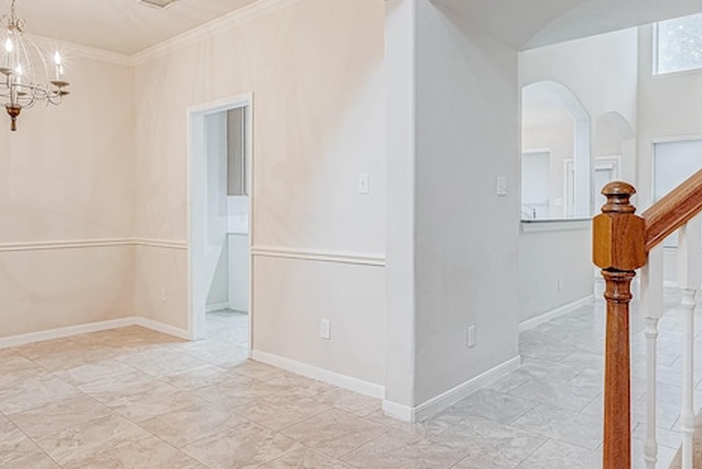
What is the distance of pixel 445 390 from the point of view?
119 inches

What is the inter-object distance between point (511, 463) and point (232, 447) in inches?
51.8

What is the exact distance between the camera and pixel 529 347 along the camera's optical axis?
14.0ft

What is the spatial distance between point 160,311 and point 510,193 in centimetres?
346

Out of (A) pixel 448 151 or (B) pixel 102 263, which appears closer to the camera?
(A) pixel 448 151

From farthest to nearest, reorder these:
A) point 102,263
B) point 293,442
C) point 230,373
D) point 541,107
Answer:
point 541,107 → point 102,263 → point 230,373 → point 293,442

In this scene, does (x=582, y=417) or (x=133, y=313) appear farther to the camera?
(x=133, y=313)

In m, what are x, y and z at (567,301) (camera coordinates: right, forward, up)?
(2.41, 5.72, -0.74)

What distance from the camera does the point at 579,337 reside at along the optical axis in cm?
457

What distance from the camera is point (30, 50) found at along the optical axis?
4.52 m

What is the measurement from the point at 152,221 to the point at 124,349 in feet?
4.36

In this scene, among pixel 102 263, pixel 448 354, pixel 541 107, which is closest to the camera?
pixel 448 354

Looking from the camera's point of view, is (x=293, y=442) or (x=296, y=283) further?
(x=296, y=283)

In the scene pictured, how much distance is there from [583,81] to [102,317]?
5.82m

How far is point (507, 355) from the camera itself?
364cm

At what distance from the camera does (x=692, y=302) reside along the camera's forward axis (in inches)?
42.3

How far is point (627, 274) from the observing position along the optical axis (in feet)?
3.50

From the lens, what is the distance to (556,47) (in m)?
5.24

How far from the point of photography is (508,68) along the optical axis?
3537 millimetres

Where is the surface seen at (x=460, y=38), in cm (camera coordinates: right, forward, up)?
(66, 306, 117)

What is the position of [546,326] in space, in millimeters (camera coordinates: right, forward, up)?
(1910, 5023, -904)

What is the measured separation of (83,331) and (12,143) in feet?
5.96

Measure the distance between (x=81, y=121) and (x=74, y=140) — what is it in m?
0.21
